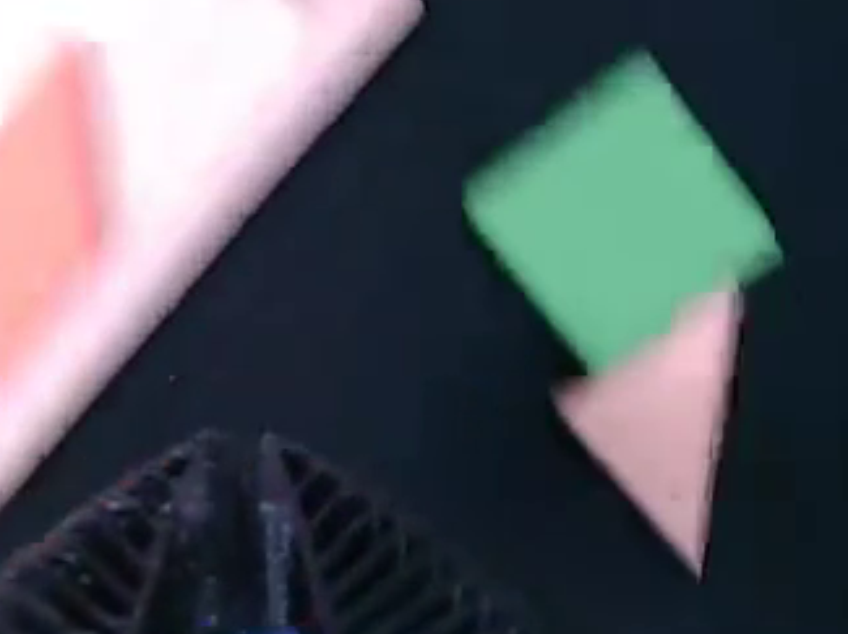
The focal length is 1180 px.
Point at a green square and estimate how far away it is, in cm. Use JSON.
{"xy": [622, 210], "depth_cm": 18.0}
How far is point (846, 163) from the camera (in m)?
0.195
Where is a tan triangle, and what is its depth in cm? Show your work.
Pixel: (664, 426)
Endpoints: (557, 407), (722, 434)
Size in pixels = √((722 - 557)² + (434 - 407)²) = 167 px
Real size ≈ 2.7 cm
Depth = focal length · real size / size in pixels = 1180 · 2.7 / 167 = 19.1 cm
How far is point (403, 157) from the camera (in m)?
0.185
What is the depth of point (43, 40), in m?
0.175
